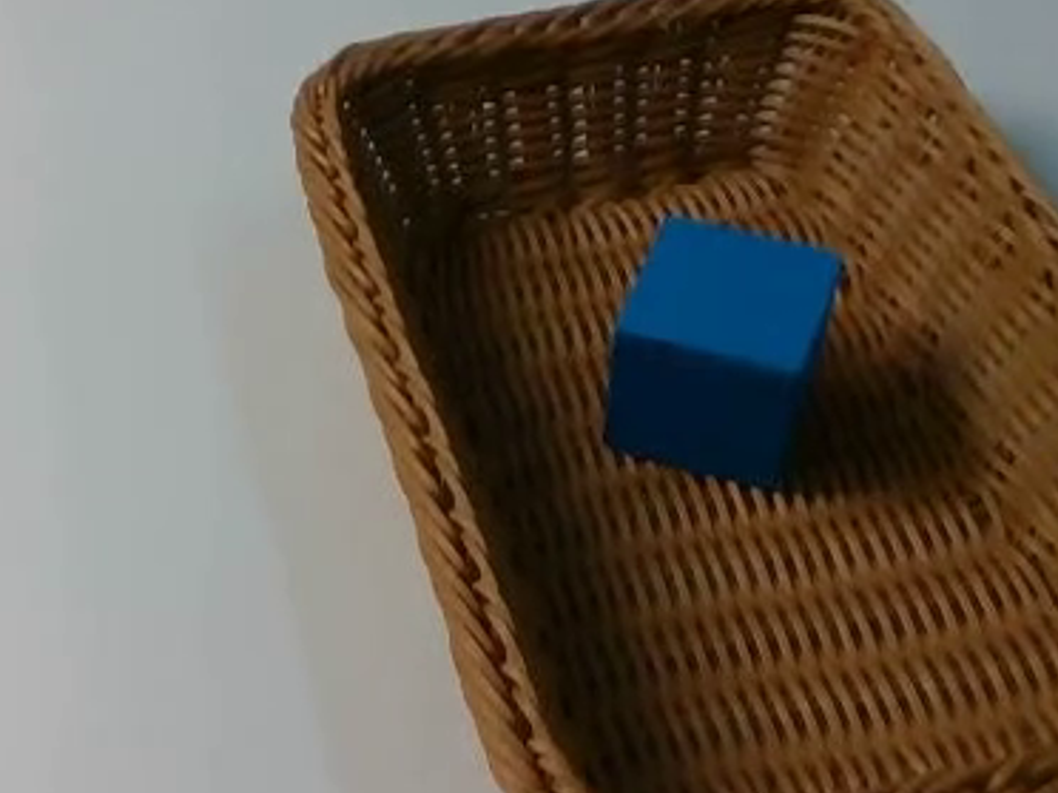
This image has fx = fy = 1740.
<question>Determine whether the blue cube is narrower than 4 inches. Return a boolean.</question>
<answer>true</answer>
<question>Looking at this photo, what's the depth of the blue cube? A rough figure will do. Tell me briefly.</question>
<answer>18 inches or so.</answer>
